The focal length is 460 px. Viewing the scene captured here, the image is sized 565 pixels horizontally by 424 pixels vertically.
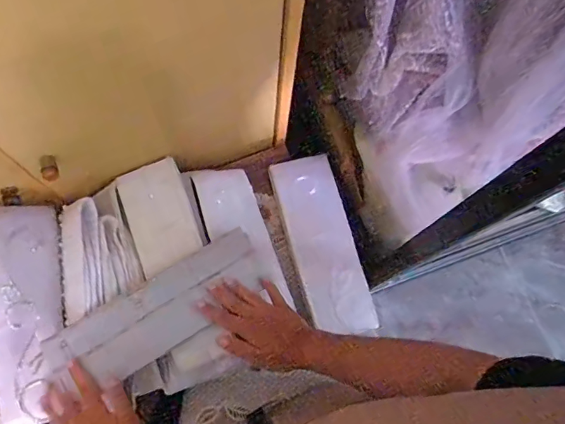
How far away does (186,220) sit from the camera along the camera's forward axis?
644 millimetres

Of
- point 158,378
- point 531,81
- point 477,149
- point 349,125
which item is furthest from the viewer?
point 349,125

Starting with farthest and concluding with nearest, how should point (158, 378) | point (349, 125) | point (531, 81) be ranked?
point (349, 125), point (158, 378), point (531, 81)

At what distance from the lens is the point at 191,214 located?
2.144 ft

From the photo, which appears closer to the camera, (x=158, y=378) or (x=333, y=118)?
(x=158, y=378)

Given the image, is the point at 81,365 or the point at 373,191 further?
the point at 373,191

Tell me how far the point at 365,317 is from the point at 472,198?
0.262 metres

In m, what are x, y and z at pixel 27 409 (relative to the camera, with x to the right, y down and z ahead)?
(-0.337, 0.261, 0.563)

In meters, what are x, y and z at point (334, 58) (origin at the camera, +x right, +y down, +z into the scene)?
(0.070, -0.215, 0.664)

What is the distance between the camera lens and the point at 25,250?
1.946 ft

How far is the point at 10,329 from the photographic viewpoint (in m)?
0.569

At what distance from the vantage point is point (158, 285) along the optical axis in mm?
591

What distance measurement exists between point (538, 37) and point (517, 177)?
0.177 m

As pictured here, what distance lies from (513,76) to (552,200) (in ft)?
0.713

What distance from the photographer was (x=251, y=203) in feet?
2.313

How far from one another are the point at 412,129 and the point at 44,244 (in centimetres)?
54.5

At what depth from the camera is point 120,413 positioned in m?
0.507

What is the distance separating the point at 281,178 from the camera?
27.56 inches

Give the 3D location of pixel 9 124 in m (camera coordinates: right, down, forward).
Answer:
(-0.399, -0.126, 0.644)

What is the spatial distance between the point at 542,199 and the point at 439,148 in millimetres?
299

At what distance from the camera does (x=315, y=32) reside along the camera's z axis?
65.8cm

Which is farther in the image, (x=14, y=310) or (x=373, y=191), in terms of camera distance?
(x=373, y=191)

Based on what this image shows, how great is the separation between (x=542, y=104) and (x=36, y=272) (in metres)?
0.661
